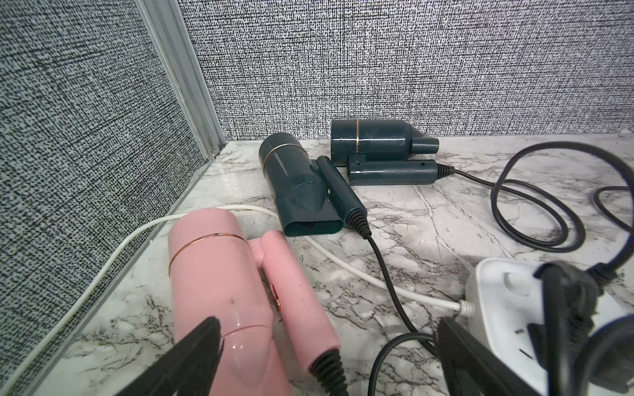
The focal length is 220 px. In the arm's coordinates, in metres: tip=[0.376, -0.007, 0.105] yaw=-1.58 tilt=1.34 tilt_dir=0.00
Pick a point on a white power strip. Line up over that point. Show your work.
White power strip: pixel (503, 286)
Spot straight below the gripper: (328, 382)
Error right in the picture ~ 0.138 m
Error up in the picture ~ 0.051 m
Picture right, in the arm's axes = (cos(yaw), sin(yaw)) = (cos(-1.58), sin(-1.58)) = (-0.009, -1.000)
Picture up, in the arm's axes = (-sin(yaw), cos(yaw)) = (1.000, -0.009)
Move = error right * picture right + error up * picture up = 0.138 * (-0.009, -1.000) + 0.051 * (1.000, -0.009) = (0.050, -0.138) m
Target = tip + move = (0.376, -0.007) + (0.050, -0.138) = (0.426, -0.145) m
Distance to move = sqrt(0.050**2 + (-0.138)**2) = 0.147 m
Lined up already (within 0.02 m)? 0.147 >= 0.02, so no
